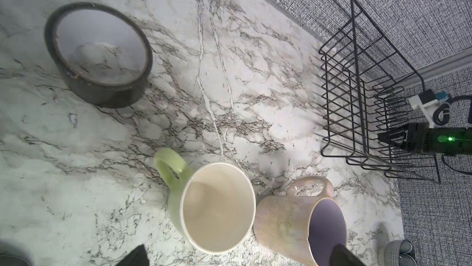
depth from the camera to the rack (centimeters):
69.3
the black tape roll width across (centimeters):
9.3
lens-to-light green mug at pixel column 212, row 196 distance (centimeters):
28.4
